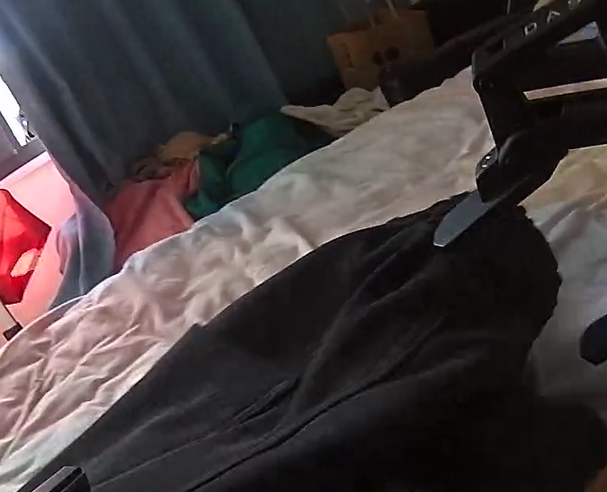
Which is closer to the camera if you compare pixel x=323, y=62 and the bed at x=386, y=156?
=> The nearer one is the bed at x=386, y=156.
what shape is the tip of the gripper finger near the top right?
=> flat and tapered
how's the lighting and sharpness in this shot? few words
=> dim and uneven, somewhat soft
Of pixel x=140, y=286 and pixel x=580, y=205, which lies nearer to the camera?
=> Pixel x=580, y=205, I think.
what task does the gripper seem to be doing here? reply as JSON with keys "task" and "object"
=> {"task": "handling or arranging a garment on a bed", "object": "black garment"}
